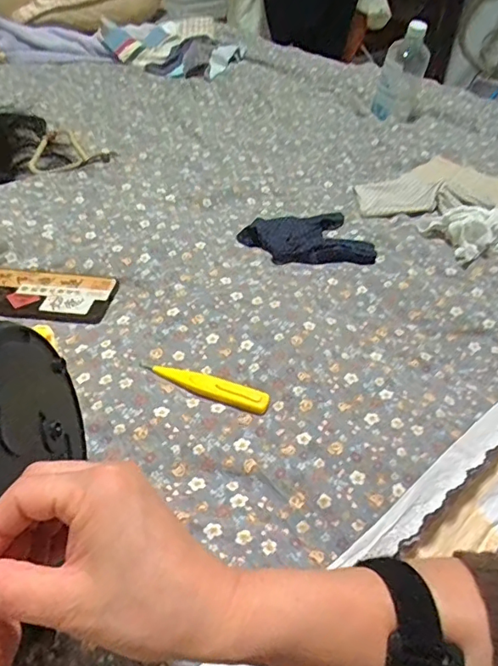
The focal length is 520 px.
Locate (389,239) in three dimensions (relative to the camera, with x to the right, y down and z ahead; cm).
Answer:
(18.0, -11.9, 66.4)

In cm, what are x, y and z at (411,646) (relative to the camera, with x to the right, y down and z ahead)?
(7.5, 14.3, 23.7)

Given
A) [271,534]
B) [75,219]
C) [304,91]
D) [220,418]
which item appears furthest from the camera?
[304,91]

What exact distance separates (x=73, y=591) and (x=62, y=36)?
4.376 feet

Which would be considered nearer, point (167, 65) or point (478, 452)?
point (478, 452)

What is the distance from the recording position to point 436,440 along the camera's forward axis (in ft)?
1.527

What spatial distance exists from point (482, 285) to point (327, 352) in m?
0.224

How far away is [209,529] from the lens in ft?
1.285

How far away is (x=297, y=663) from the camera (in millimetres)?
237

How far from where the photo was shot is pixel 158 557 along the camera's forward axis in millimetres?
228

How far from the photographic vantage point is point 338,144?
87.5cm

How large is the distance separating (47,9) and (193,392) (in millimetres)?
1291

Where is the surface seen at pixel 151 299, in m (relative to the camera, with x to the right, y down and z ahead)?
(-0.105, -0.036, 0.562)

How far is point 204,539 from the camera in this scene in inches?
15.24

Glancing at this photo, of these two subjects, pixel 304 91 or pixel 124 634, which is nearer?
pixel 124 634

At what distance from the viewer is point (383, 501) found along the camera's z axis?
421 mm

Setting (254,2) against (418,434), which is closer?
(418,434)

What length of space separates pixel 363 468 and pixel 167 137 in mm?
708

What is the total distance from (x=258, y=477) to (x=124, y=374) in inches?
6.23

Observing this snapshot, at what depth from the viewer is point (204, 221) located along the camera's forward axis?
693 mm

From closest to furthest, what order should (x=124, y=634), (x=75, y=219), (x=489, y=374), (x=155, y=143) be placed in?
(x=124, y=634) < (x=489, y=374) < (x=75, y=219) < (x=155, y=143)

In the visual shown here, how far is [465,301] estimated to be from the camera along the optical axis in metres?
0.590

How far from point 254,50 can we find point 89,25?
1.441 ft
